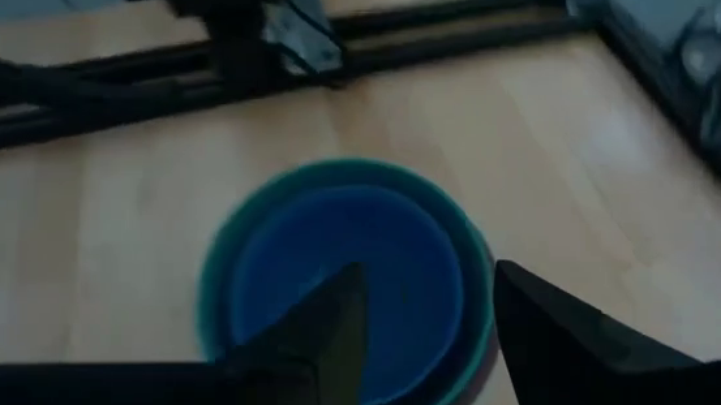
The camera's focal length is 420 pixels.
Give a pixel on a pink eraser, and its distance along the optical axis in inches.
Not in frame
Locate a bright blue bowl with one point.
<403, 272>
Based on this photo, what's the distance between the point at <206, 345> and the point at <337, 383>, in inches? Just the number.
5.9
